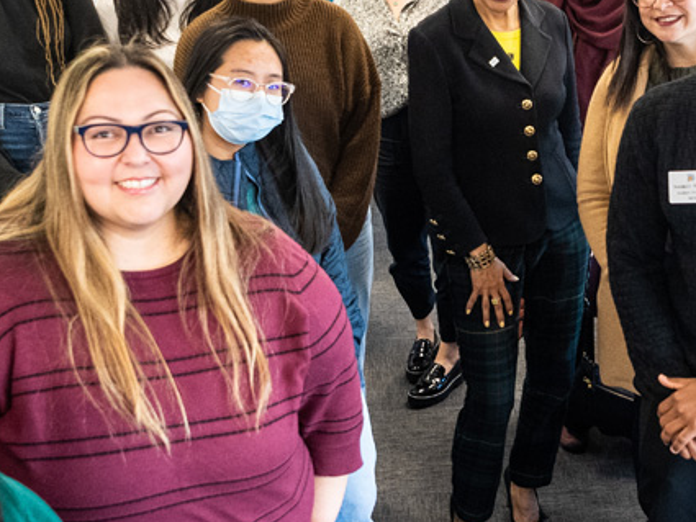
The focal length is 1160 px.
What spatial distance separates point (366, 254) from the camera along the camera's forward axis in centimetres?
288

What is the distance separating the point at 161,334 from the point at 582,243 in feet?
4.55

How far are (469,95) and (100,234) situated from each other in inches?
47.4

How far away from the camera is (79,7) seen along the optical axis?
3.18 metres

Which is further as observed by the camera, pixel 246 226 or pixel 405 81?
pixel 405 81

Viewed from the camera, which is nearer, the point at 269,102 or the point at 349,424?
the point at 349,424

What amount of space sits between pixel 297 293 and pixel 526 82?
3.61 feet

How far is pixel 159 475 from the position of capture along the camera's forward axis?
1.48m

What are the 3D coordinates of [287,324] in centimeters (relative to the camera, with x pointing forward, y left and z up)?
(159, 8, -9)

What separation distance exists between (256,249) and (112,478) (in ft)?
1.16

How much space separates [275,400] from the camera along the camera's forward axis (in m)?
1.57

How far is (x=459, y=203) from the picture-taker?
2557 mm

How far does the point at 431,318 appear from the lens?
390 centimetres

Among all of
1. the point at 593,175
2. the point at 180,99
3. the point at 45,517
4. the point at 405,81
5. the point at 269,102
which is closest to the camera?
the point at 45,517

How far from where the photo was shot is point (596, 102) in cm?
243

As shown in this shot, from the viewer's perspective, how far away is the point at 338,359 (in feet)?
5.47

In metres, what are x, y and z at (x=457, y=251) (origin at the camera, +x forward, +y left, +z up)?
(2.59, -0.25, 0.02)

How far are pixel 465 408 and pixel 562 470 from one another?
0.62 metres

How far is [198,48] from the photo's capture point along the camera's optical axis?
210cm

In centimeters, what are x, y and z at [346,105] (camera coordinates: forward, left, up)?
(270, 0, 36)

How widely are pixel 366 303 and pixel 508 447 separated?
72 centimetres

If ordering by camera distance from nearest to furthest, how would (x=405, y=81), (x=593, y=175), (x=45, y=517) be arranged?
(x=45, y=517) → (x=593, y=175) → (x=405, y=81)

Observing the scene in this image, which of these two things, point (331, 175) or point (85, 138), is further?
point (331, 175)
